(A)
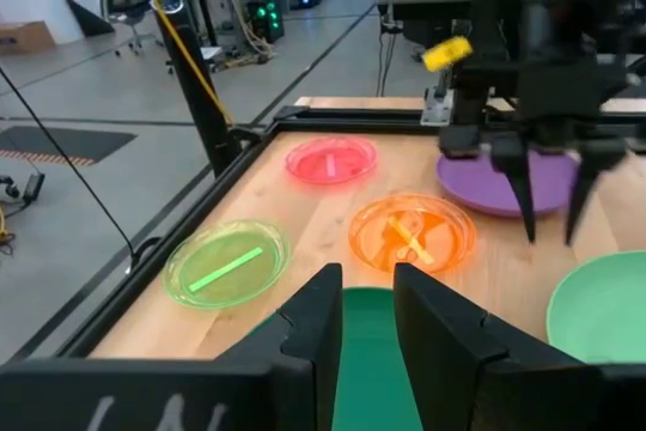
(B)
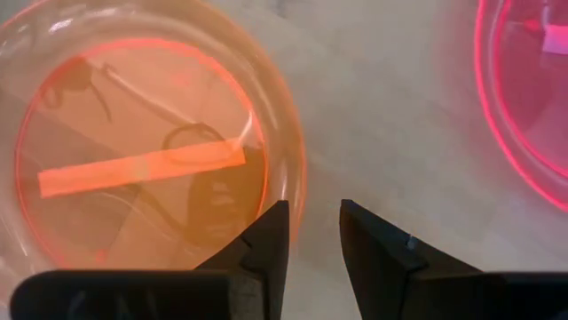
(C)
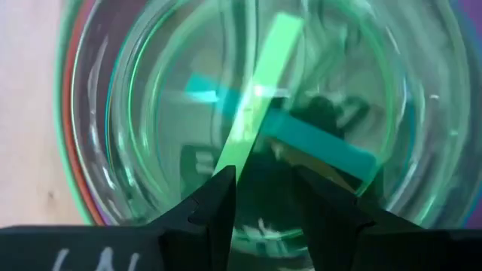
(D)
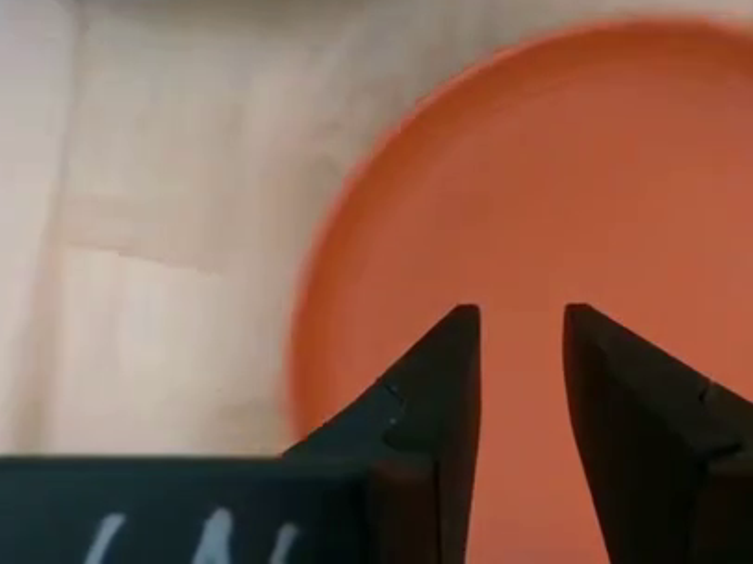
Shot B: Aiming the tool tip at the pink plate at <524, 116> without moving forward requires 10 centimeters to the right and 3 centimeters up.
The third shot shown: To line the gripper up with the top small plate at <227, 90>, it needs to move 2 centimeters to the left.
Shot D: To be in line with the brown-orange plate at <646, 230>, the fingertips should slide 5 centimeters to the right.
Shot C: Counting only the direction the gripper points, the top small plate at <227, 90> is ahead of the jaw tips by 5 centimeters.
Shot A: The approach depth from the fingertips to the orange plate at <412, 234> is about 37 centimeters.
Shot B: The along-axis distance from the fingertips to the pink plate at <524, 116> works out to 3 centimeters.
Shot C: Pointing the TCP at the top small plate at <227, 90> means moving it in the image up.
